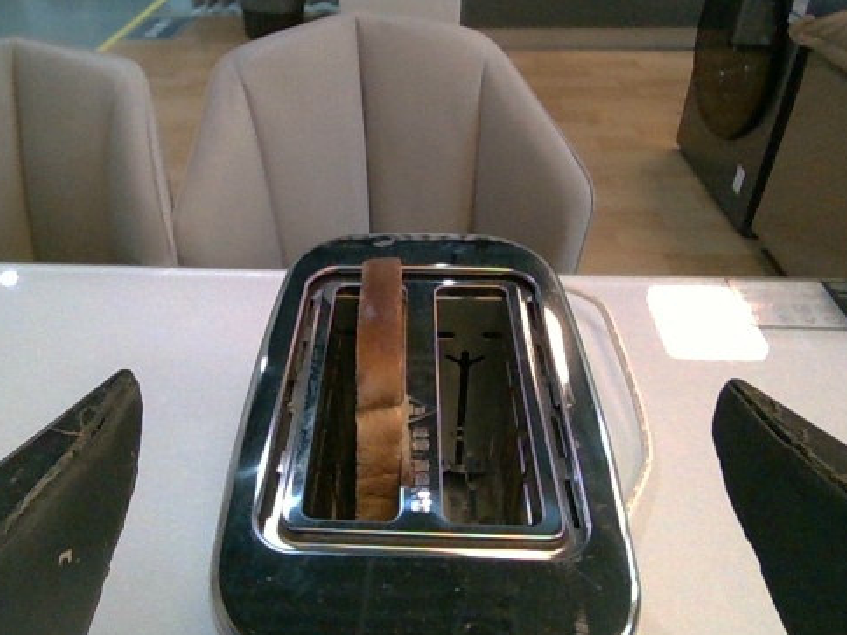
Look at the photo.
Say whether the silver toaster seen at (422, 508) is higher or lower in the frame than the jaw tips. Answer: lower
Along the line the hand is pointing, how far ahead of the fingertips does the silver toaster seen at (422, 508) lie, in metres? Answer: 0.097
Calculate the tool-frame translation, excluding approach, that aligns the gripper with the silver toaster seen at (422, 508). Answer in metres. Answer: right 0.011, then down 0.142
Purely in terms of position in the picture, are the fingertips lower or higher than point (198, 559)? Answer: higher
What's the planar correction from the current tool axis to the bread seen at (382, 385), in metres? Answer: left 0.003, then down 0.120
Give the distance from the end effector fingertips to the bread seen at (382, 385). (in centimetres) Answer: 18.4
